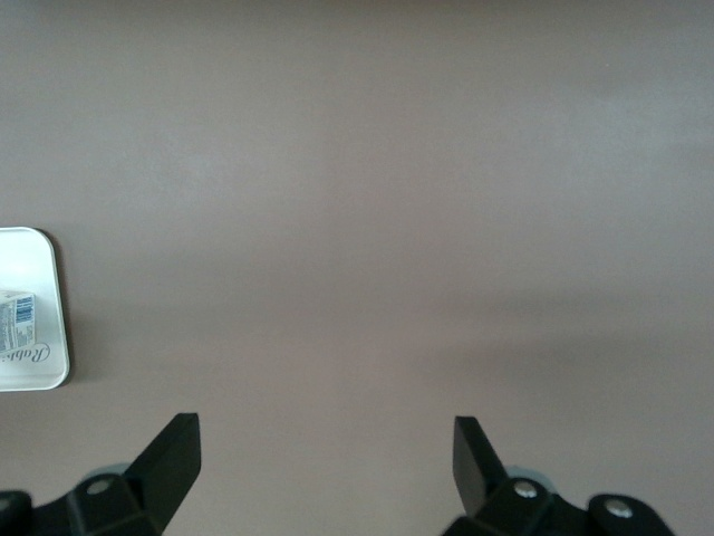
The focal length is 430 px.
Query: If you measured straight from the spot at pixel (354, 158) to the spot at pixel (119, 440) with a ruler, what would you get?
Result: approximately 20.0 inches
Query: please estimate depth for the spot at pixel (647, 219)
Result: approximately 21.8 inches
Query: Depth estimate for the spot at pixel (92, 375), please.
Result: approximately 23.2 inches
Query: What's the distance between the spot at pixel (647, 219) and the spot at pixel (515, 326)?
Result: approximately 8.6 inches
Query: So is the spot at pixel (515, 326) further from the camera than 30 inches, would you say? Answer yes or no.
Result: no
Query: Distance of the spot at pixel (241, 415) from the lens?
Result: approximately 23.4 inches
